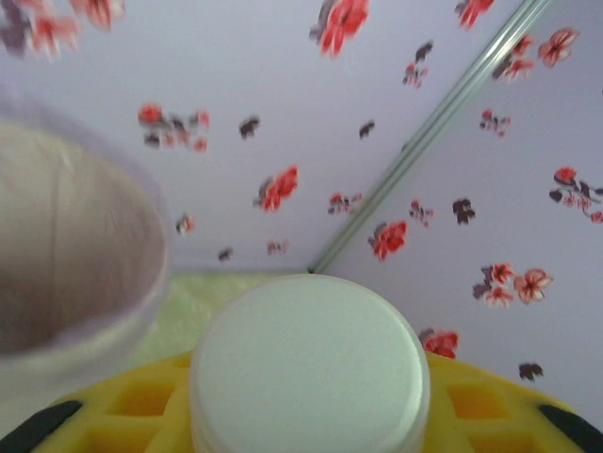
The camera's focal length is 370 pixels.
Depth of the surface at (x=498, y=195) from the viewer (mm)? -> around 755mm
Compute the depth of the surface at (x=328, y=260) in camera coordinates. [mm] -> around 1034mm
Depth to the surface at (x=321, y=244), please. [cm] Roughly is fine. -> around 101cm
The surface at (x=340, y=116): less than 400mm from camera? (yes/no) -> no
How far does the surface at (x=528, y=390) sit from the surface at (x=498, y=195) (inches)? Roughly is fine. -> around 31in
